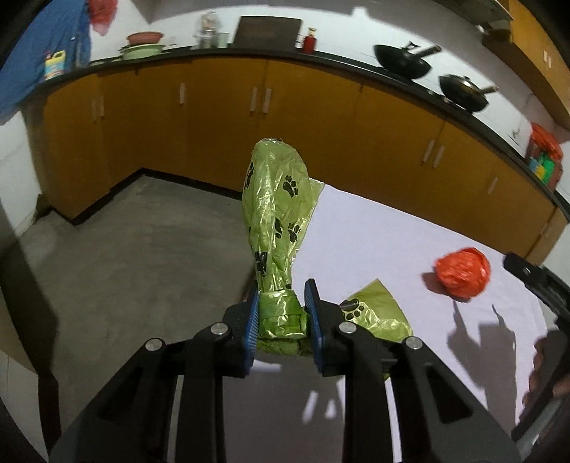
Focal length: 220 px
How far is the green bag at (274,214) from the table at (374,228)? Roughly 20.8 cm.
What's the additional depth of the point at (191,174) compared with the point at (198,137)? Roughly 15.1 cm.
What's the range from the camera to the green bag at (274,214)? Roughly 12.1 cm.
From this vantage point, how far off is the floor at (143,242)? Roughly 87.8 cm.
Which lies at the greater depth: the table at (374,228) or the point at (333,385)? The table at (374,228).
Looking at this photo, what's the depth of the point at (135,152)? Roughly 110.7 cm.
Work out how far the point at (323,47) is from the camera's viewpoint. Roughly 99.2 cm.
